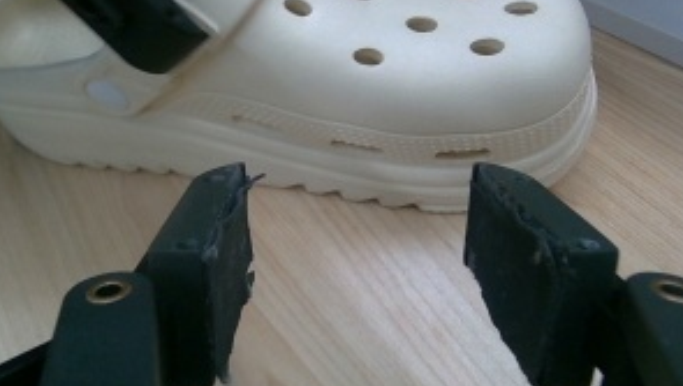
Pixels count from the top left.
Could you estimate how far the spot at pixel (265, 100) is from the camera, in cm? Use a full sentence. The z-distance from the camera to the spot at pixel (265, 100) is 17.0 centimeters.
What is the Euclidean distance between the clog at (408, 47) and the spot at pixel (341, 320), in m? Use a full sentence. The real-world distance between the clog at (408, 47) and the spot at pixel (341, 320) is approximately 0.097 meters.
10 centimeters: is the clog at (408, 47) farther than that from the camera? Yep.
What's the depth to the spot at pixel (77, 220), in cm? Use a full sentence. The distance from the camera to the spot at pixel (77, 220) is 21.5 centimeters.
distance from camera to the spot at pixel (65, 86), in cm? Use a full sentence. From the lens, the spot at pixel (65, 86) is about 18.3 centimeters away.
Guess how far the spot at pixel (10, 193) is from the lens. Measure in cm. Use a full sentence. The camera sees the spot at pixel (10, 193) at a depth of 22.7 centimeters.
